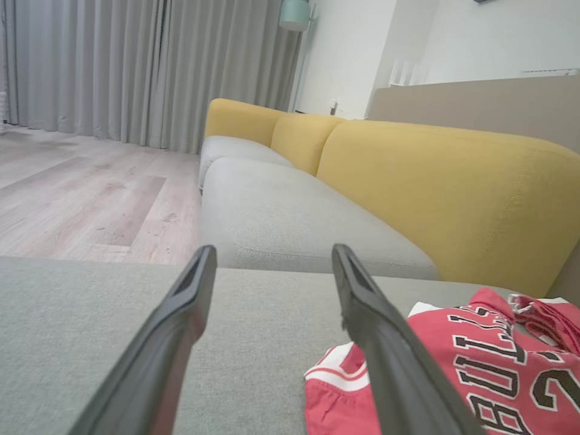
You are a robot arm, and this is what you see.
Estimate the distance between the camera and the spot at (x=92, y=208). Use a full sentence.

Measured from the camera, the spot at (x=92, y=208) is 1.4 m away.

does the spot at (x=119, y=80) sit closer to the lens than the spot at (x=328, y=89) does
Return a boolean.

False

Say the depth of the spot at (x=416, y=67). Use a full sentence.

From the lens, the spot at (x=416, y=67) is about 1.8 m away.

